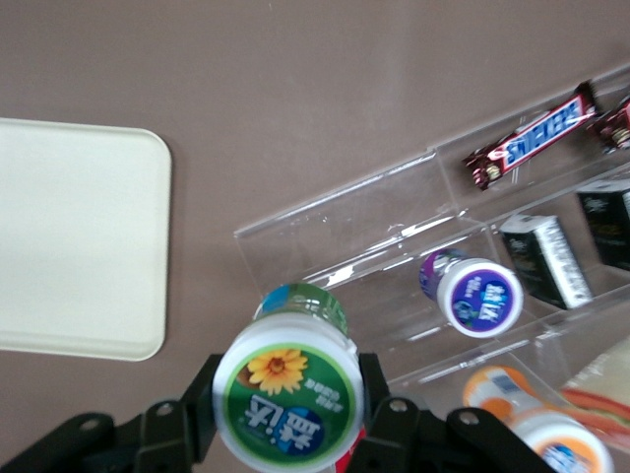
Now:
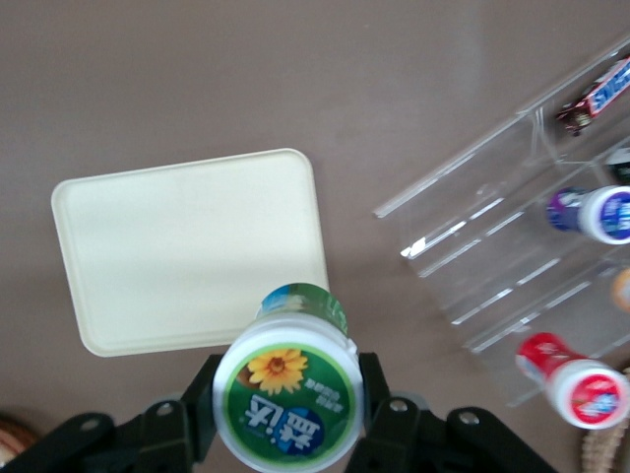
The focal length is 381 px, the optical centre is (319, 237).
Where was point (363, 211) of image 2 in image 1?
[226, 224]
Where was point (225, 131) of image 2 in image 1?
[78, 93]
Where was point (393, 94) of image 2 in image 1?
[286, 93]
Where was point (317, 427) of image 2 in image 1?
moved
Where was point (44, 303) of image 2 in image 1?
out of view
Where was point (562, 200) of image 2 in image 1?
[435, 263]
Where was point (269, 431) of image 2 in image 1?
moved
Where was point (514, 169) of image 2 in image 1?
[410, 213]
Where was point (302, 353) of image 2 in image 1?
moved
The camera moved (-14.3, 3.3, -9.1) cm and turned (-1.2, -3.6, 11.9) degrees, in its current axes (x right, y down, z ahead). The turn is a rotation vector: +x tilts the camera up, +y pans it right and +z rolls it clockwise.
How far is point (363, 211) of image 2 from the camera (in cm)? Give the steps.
Match in image 1: (226, 224)
Lens distortion: small
Without the rotation = (226, 224) rotated by (1.2, 3.6, -11.9) degrees = (249, 233)
Parallax in x = 249 - 363 = -114 px
Pixels from centre = 249 - 319 = -70 px
Depth = (focal length * move right - pixels from centre * move ahead) / parallax = (381 * (-14.3) - (-70) * (-9.1)) / (-114) = (-5448.3 - 637) / (-114) = -6085.3 / (-114) = 53.4 cm
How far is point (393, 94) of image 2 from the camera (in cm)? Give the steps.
Match in image 1: (286, 93)
Lens distortion: small
Without the rotation = (286, 93) rotated by (1.2, 3.6, -11.9) degrees = (280, 92)
Parallax in x = 280 - 393 = -113 px
Pixels from centre = 280 - 319 = -39 px
Depth = (focal length * move right - pixels from centre * move ahead) / parallax = (381 * (-14.3) - (-39) * (-9.1)) / (-113) = (-5448.3 - 354.9) / (-113) = -5803.2 / (-113) = 51.4 cm
